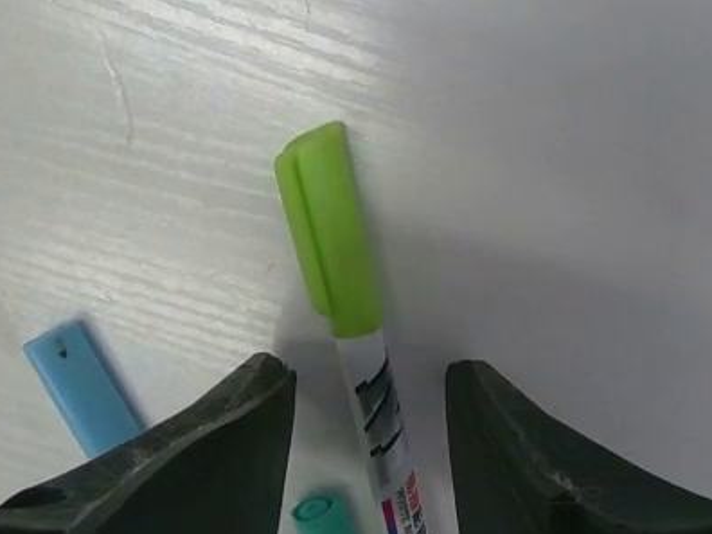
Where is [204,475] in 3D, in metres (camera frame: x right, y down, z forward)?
(-0.018, 0.024, 0.082)

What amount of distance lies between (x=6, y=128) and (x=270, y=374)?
0.254 feet

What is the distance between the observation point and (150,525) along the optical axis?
5.9cm

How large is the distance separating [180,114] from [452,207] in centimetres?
5.8

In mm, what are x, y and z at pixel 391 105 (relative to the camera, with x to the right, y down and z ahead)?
(7, -32, 139)

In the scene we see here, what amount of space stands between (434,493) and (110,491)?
101 mm

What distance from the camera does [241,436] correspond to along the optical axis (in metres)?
0.099

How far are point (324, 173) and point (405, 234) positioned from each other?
2.2cm

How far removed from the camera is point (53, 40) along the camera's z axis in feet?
0.468

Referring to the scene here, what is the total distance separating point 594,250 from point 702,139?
0.096 ft

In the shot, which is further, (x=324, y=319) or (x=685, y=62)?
(x=324, y=319)

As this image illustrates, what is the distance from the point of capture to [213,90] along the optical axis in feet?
0.466

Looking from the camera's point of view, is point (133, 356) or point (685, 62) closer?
point (685, 62)

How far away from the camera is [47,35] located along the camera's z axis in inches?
5.61

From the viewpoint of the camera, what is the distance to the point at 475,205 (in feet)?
0.466

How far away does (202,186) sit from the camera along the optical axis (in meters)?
0.147

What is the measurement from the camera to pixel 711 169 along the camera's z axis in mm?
135

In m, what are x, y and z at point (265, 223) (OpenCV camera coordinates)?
(-0.019, -0.009, 0.148)

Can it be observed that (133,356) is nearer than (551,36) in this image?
No

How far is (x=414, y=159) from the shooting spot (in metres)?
0.141

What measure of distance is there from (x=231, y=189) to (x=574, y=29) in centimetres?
7.4
